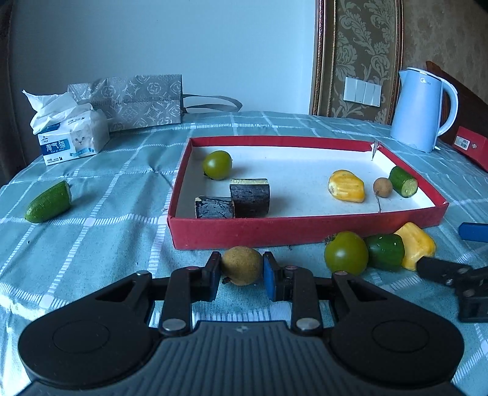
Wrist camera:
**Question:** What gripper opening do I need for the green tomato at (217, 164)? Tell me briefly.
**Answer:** About 4 cm.

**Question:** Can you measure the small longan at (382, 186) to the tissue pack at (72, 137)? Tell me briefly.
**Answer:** Roughly 50 cm in a straight line.

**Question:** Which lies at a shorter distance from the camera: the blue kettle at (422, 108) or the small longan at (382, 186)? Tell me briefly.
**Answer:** The small longan is the nearer one.

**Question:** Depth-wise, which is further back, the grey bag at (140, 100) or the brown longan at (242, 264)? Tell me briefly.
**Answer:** The grey bag is more distant.

